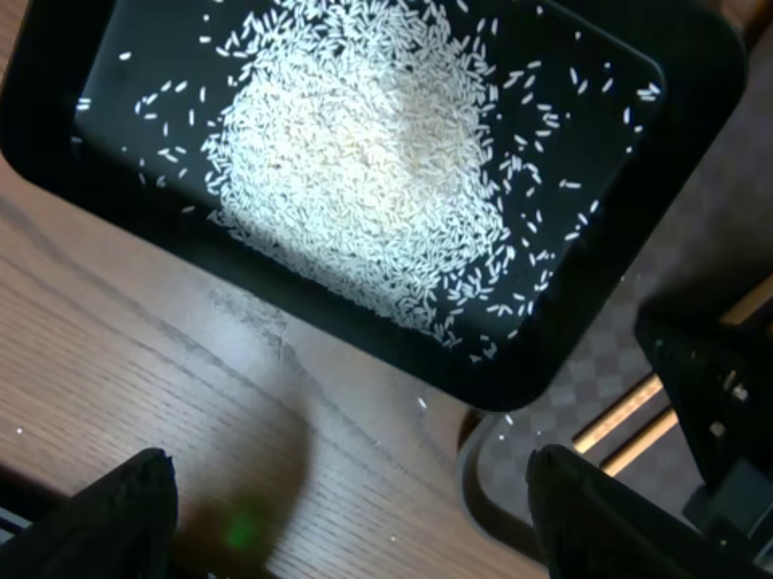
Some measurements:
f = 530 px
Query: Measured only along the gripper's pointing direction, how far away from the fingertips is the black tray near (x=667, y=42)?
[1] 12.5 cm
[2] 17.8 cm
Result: 2
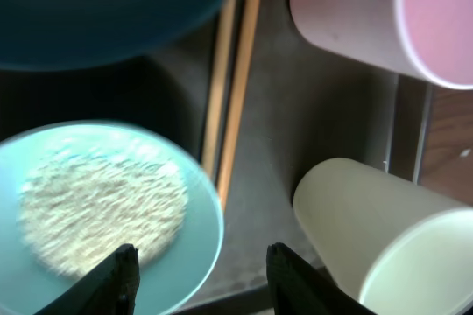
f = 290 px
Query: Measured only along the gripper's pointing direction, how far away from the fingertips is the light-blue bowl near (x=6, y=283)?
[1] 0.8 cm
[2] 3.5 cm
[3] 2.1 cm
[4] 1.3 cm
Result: 2
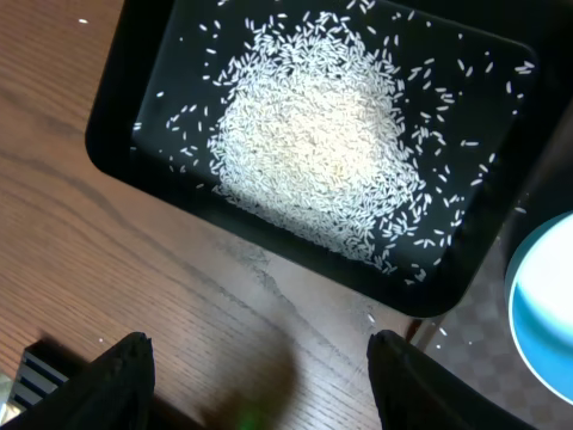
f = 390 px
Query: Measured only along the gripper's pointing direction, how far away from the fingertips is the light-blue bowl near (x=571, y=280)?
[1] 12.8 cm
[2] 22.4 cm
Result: 1
